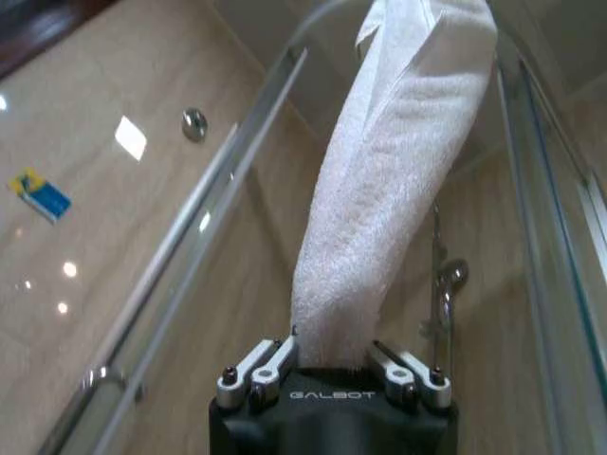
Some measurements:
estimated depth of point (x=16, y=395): 670 mm
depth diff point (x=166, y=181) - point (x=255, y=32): -348 mm
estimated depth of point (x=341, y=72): 1337 mm
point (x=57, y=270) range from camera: 778 mm
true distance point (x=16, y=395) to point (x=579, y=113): 1754 mm
